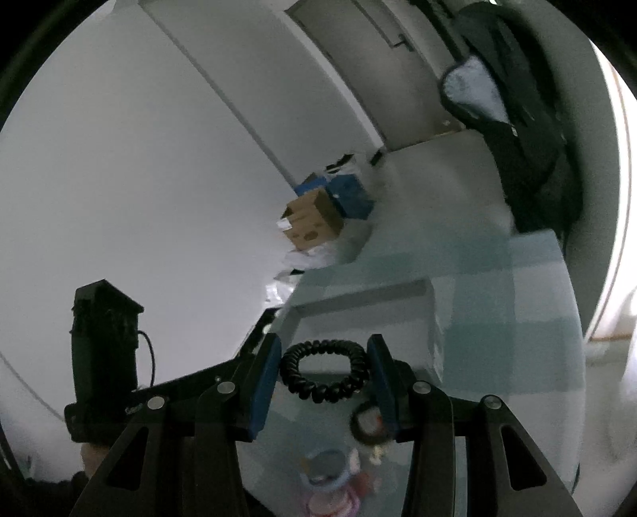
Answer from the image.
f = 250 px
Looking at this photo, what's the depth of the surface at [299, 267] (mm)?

It's 1332 millimeters away.

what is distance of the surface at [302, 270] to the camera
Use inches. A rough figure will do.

The surface at [302, 270] sits about 53 inches away.

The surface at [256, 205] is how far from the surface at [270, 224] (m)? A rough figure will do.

They're about 0.13 meters apart.

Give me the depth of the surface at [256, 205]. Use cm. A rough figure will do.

Its depth is about 124 centimeters.

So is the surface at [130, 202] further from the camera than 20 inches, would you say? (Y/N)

Y

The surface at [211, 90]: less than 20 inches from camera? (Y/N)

N

